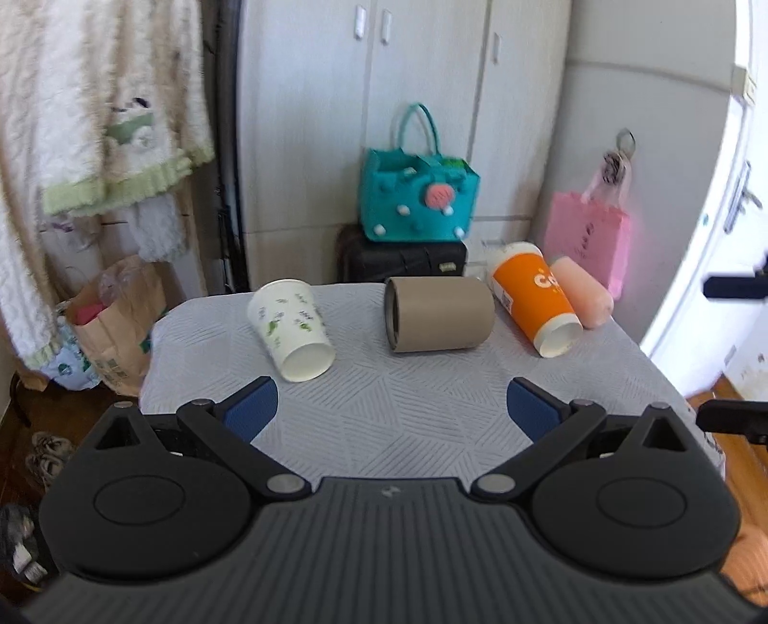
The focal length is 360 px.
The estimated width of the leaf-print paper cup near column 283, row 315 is 5.6cm.
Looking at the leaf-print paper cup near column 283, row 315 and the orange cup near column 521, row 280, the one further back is the orange cup.
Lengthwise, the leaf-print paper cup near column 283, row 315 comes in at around 9.8cm.
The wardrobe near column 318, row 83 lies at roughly 80.0cm from the camera.
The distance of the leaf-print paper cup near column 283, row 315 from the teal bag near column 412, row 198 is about 62.7cm.
